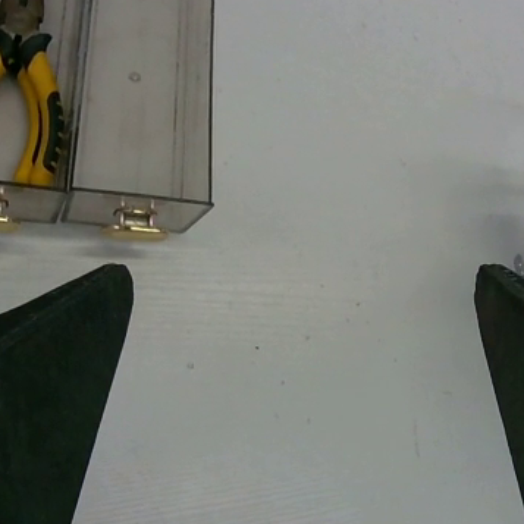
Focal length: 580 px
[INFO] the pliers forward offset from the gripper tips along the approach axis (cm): 21.0
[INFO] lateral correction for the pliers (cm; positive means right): -18.1
